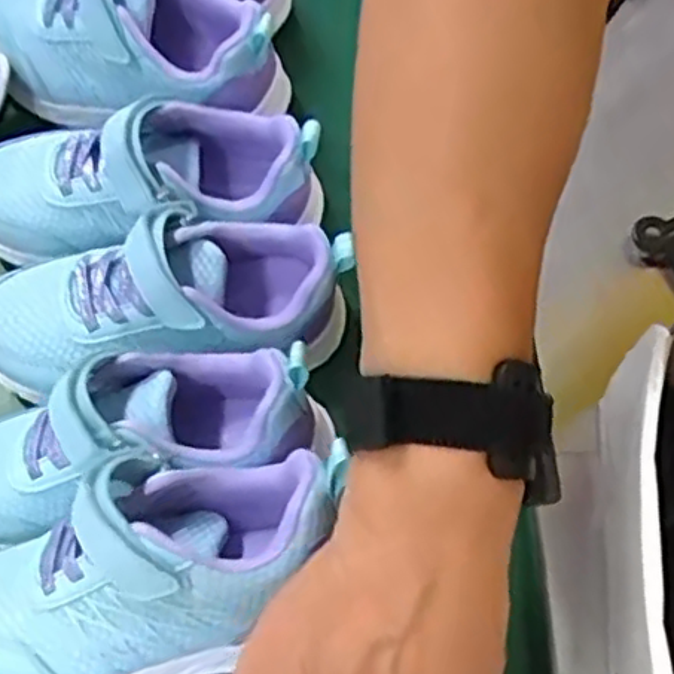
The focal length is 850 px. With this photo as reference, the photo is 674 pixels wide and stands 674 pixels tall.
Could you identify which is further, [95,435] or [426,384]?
[95,435]

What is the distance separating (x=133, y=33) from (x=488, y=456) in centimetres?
30.7

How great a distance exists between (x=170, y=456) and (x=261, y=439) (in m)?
0.037

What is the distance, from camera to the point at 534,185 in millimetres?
258

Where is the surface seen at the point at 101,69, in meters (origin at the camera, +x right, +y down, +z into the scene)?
(-0.122, -0.136, 0.464)

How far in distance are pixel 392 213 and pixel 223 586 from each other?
5.51 inches

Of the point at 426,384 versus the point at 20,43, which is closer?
the point at 426,384

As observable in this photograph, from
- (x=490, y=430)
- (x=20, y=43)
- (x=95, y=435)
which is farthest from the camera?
(x=20, y=43)

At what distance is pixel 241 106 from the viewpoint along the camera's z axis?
0.463m

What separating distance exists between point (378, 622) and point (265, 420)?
110 millimetres

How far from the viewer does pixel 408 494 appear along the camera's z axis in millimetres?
250

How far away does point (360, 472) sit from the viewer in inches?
10.42

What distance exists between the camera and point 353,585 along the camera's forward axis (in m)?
0.258

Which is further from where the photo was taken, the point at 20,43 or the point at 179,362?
the point at 20,43

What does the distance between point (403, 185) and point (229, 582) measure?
0.146 meters

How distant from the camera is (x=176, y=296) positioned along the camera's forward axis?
378mm

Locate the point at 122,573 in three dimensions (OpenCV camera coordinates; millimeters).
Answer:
(-76, 85, 294)

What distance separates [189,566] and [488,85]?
0.181m

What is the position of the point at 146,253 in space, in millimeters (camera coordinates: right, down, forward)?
(-85, -35, 386)

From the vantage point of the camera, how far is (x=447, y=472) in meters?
0.248

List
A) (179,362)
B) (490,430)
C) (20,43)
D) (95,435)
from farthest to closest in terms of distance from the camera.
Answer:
(20,43) > (179,362) > (95,435) > (490,430)

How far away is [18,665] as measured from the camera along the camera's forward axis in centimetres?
31.2

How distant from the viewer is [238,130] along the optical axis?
444mm
